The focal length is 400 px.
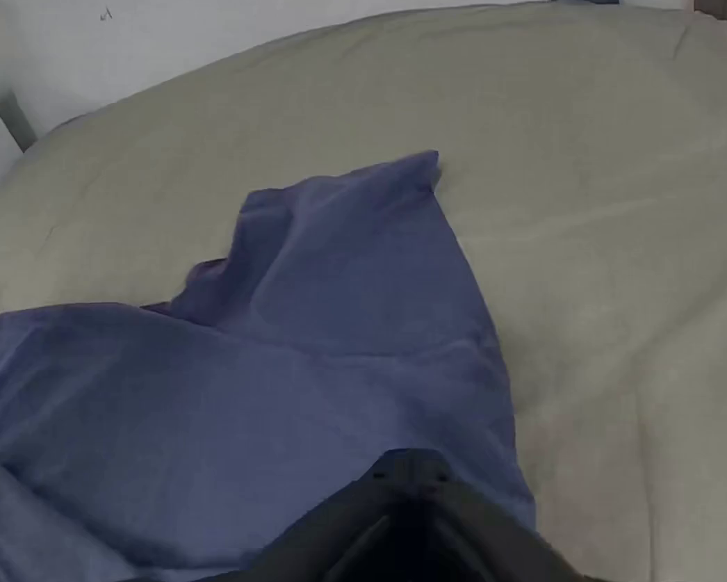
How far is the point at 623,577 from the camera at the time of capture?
0.378ft

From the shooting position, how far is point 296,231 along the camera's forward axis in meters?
0.279

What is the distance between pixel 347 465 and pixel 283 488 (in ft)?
0.117

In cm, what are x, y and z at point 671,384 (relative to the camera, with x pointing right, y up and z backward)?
(15.6, -5.0, -15.6)

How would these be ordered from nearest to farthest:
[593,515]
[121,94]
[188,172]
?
[593,515], [188,172], [121,94]

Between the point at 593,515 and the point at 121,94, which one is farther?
the point at 121,94

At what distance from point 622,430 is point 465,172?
0.219 meters

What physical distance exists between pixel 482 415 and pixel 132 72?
1326 mm

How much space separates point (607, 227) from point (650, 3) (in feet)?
3.095

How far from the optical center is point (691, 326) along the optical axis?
168 mm

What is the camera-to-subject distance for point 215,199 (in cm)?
36.7

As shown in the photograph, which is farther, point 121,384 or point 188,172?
point 188,172

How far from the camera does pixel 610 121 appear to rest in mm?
291

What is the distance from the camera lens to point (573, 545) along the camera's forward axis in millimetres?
133

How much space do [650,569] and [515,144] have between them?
313 millimetres

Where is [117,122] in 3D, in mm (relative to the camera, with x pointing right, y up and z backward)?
(-594, 386, -771)

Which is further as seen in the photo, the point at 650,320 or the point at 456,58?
the point at 456,58

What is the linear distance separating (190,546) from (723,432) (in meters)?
0.283

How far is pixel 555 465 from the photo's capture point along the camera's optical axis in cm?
15.6

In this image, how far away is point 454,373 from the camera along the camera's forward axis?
0.603 feet

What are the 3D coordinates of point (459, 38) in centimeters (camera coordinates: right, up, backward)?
(13.7, 38.8, -51.2)

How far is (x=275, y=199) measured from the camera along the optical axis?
321 millimetres

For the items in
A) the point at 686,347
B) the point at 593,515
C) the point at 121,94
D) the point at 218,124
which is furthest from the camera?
the point at 121,94
